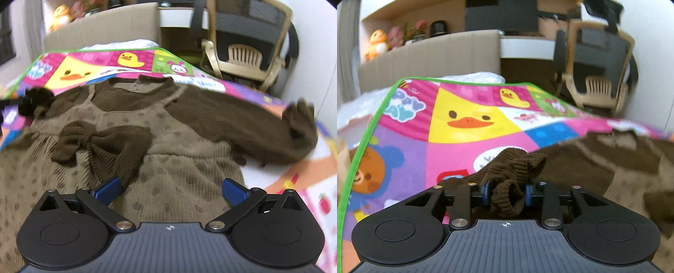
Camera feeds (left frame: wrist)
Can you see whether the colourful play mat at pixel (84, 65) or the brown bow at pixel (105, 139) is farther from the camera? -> The colourful play mat
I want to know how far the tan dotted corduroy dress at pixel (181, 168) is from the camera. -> 14.1 cm
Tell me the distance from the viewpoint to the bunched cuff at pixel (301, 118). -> 18.1 cm
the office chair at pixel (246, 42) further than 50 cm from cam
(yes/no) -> Yes
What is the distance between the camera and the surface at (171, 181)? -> 13.1 cm
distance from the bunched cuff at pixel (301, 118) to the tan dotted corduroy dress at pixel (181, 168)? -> 21.1 cm
